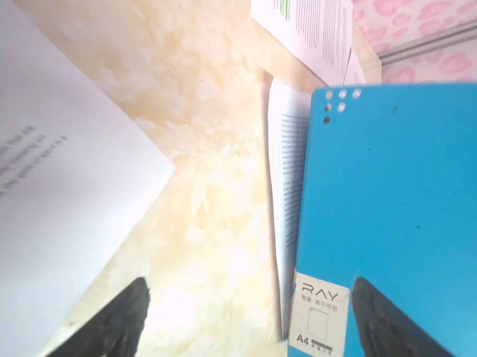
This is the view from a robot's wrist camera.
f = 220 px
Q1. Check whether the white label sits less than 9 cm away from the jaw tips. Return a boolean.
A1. false

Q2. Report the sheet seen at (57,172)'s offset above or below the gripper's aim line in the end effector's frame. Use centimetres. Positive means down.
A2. -3.0

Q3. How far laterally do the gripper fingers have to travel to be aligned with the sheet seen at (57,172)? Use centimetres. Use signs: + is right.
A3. -10.6

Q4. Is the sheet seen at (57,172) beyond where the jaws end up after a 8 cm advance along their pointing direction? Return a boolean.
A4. false

